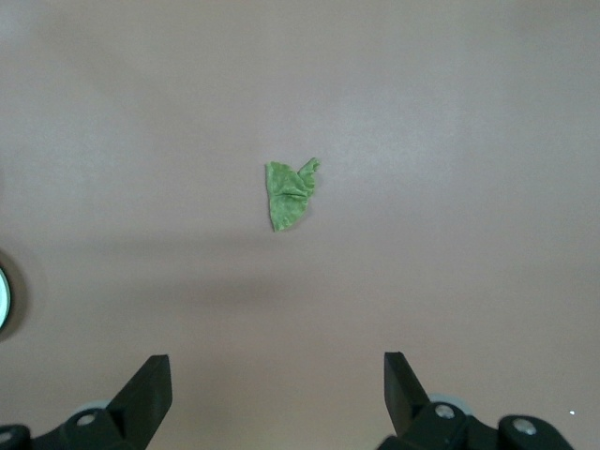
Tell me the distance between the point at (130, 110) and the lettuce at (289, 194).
302 mm
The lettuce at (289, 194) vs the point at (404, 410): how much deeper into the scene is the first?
496 mm
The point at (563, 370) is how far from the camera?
642 mm
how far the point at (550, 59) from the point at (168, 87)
625 mm
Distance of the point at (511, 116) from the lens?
592 mm
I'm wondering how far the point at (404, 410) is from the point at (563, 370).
707 mm
